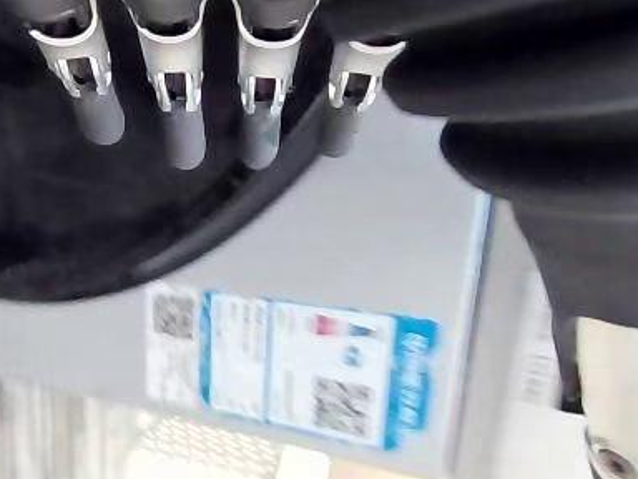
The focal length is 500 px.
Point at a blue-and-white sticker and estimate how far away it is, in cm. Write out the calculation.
Pixel: (311, 370)
Opposite edges: (147, 350), (432, 387)
Size in the image = √((432 - 147)² + (387 - 350)²) = 287 px
True size ≈ 14.8 cm
Distance from the camera = focal length · true size / size in the image = 500 · 14.8 / 287 = 25.8 cm
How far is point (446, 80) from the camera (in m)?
0.068
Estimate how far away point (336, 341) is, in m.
0.250
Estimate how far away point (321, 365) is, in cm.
25.4
